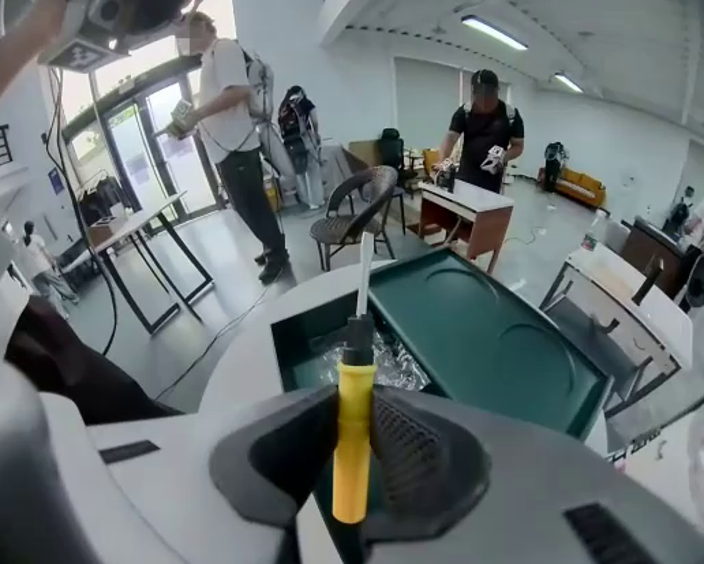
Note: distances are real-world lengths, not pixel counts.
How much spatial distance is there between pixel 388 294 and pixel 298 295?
183mm

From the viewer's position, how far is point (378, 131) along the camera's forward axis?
132.64 inches

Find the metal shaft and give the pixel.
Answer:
[364,277]

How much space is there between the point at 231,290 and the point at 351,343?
186.3 cm

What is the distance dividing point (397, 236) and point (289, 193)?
210.9 cm

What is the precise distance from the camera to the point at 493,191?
1.401 meters

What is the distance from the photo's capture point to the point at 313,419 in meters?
0.077

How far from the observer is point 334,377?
226 millimetres

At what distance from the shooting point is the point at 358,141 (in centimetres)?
337.2

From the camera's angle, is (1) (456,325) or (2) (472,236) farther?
(2) (472,236)

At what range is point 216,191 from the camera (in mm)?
3459

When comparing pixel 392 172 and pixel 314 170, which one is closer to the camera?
pixel 392 172

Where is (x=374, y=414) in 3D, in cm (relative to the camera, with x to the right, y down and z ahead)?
(1.1, 6.4, 8.9)

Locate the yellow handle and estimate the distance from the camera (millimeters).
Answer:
(349, 440), 87 millimeters

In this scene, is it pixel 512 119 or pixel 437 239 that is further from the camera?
pixel 437 239

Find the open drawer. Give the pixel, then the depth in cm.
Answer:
[317, 336], 26.3 cm

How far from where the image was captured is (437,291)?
0.222 meters

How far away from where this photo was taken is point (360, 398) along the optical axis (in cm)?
8.8

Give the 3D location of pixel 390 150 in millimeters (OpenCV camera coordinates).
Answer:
(724, -2500, 3525)

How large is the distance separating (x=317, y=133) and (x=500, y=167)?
225.4cm
